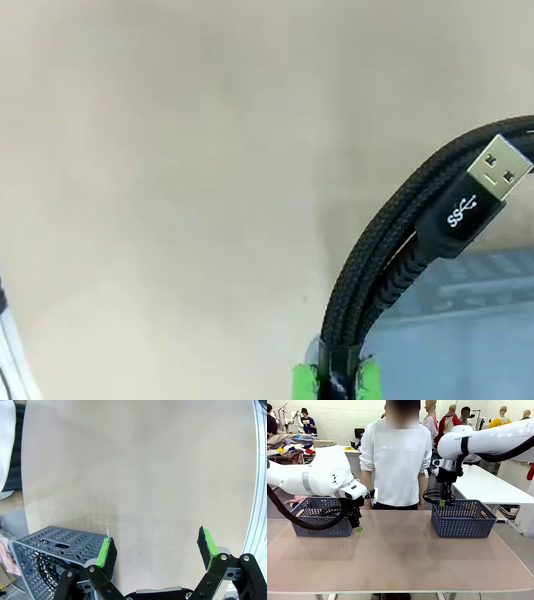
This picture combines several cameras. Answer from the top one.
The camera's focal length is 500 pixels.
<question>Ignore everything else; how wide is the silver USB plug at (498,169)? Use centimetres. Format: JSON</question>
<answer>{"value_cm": 1.1}</answer>
